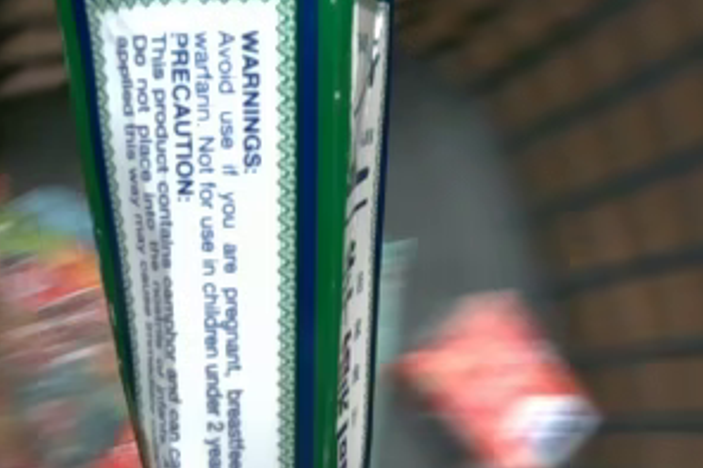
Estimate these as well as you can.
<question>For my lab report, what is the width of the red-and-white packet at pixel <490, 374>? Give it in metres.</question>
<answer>0.079</answer>
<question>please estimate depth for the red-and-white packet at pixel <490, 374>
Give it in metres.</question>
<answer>0.331</answer>
